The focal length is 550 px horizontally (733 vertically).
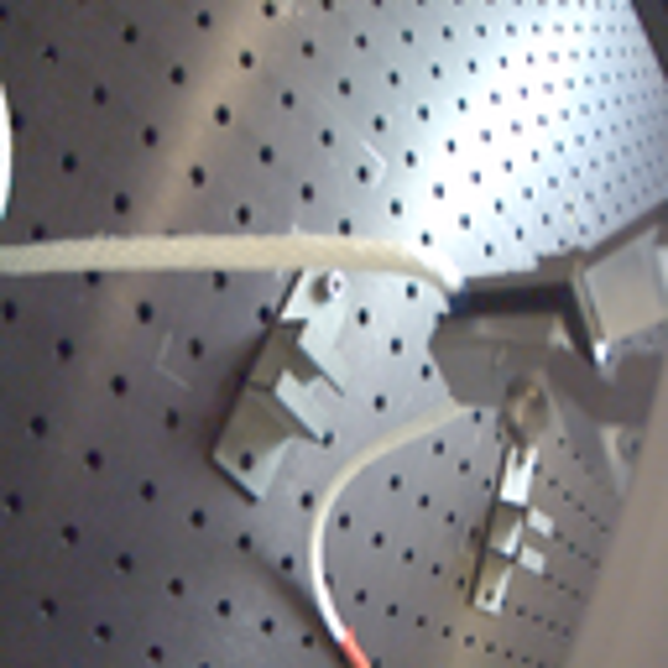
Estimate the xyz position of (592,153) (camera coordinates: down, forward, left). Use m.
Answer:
(-0.115, 0.413, -0.210)

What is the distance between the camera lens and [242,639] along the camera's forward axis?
23.4 centimetres

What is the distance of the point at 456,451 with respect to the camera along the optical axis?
31.3 centimetres

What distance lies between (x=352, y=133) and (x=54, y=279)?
15.2cm

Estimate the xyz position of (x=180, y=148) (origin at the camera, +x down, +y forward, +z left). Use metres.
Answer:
(-0.059, 0.217, 0.066)

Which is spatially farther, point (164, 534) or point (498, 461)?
point (498, 461)

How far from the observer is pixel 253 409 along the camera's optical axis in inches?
9.21

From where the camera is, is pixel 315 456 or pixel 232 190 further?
pixel 315 456

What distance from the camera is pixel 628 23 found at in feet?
1.55

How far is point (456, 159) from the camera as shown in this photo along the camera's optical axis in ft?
1.02

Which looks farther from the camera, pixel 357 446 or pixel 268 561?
pixel 357 446

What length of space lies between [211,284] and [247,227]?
0.085 ft

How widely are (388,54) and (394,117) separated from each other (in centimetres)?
2.7

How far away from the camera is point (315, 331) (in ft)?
0.73

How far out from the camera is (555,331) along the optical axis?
0.347 ft

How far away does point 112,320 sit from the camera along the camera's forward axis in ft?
0.66

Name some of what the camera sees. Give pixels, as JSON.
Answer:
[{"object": "cable", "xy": [185, 263]}]

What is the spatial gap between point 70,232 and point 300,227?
10.4 centimetres
